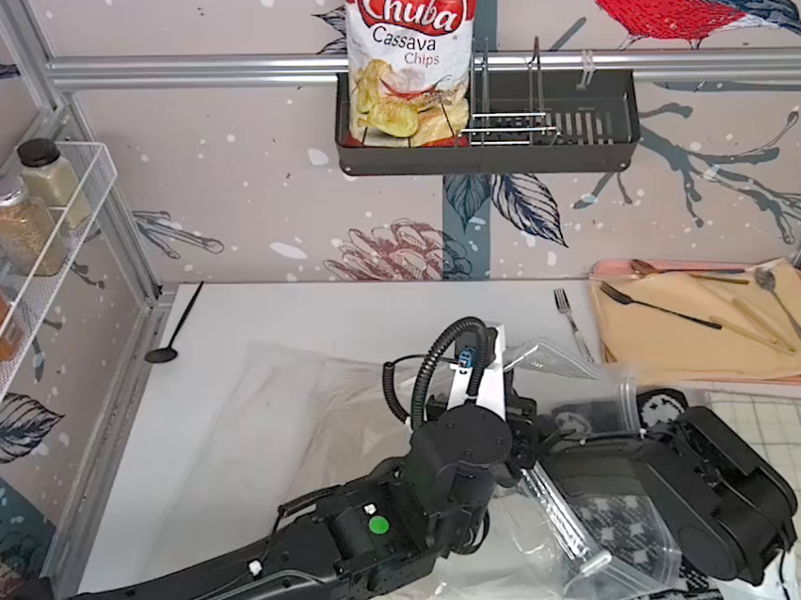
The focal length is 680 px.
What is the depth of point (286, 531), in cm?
50.3
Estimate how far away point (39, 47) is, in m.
0.924
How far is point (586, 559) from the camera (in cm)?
67.4
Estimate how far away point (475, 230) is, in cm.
121.7
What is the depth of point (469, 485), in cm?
50.1
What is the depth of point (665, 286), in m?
1.221
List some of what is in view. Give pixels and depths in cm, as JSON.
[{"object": "tan spice jar", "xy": [24, 228], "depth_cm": 76.2}, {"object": "black spoon at edge", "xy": [167, 355], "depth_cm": 114.2}, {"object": "silver fork", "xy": [562, 303], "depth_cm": 121.2}, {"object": "red Chuba chips bag", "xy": [409, 7], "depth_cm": 79.7}, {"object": "silver spoon", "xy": [764, 277], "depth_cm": 121.9}, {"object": "gold cutlery piece", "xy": [770, 336], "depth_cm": 115.1}]
